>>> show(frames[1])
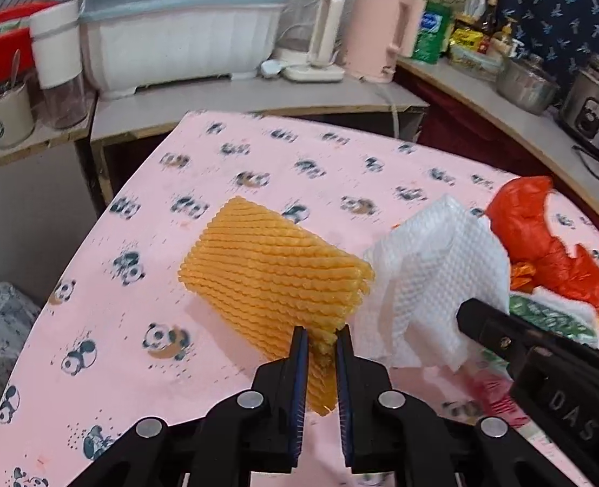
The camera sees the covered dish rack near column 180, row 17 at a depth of 17.5 inches.
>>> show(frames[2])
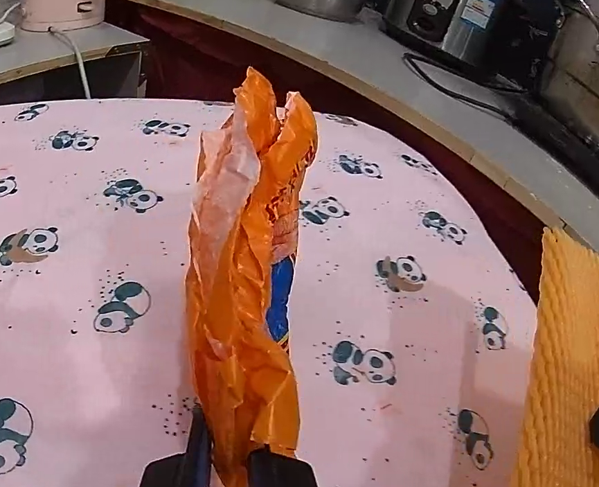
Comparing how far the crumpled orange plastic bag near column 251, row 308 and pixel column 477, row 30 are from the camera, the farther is pixel column 477, row 30.
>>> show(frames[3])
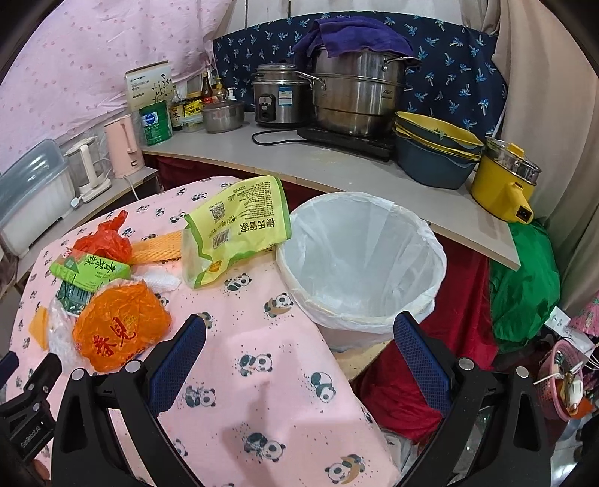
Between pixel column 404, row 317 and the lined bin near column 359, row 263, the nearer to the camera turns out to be pixel column 404, row 317.
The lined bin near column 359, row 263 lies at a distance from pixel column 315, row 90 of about 19.2 inches.
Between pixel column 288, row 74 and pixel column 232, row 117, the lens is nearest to pixel column 288, row 74.
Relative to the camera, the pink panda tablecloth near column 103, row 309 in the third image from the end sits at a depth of 8.8 inches.
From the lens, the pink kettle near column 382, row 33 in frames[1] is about 25.0 inches away.
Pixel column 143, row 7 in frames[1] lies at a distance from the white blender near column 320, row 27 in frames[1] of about 13.7 inches.
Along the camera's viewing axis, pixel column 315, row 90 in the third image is 21.2 inches out.
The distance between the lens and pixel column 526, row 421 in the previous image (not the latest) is 5.3 inches.
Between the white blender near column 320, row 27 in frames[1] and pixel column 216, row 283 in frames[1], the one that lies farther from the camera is the white blender near column 320, row 27 in frames[1].
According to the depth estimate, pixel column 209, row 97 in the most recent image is 36.4 inches from the camera.
